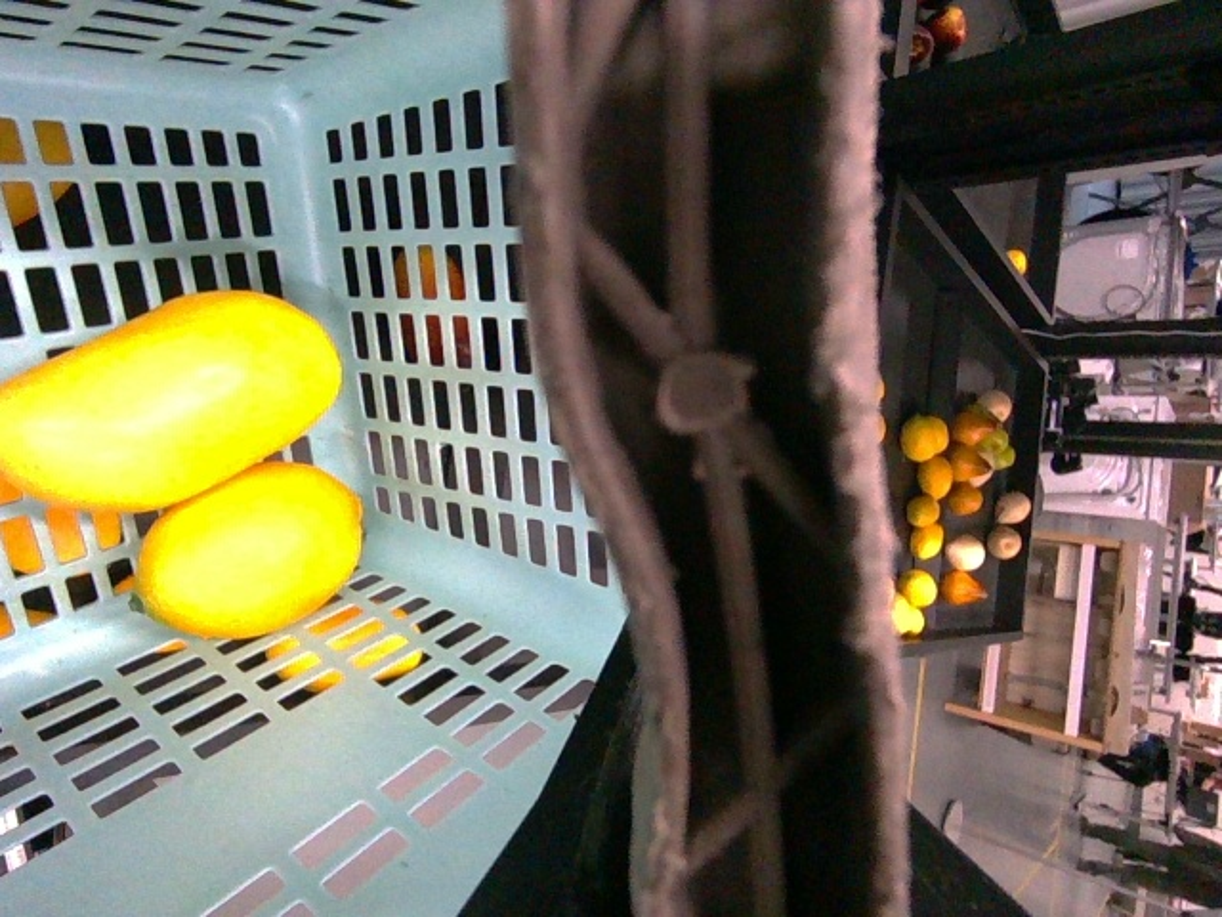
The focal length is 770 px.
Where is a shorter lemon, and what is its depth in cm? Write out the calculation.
Position in the image: (249, 553)
Edges: (216, 485), (288, 623)
Span in pixels = √((288 − 216)² + (623 − 485)²) = 156 px
Physical span ≈ 6.0 cm
Distance = focal length × physical span ÷ span in pixels = 770 × 6.0 ÷ 156 = 29.6 cm
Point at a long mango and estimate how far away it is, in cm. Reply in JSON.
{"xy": [163, 390], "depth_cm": 23.8}
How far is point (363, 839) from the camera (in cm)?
21.7
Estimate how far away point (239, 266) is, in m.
0.299
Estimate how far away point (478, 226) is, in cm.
27.5
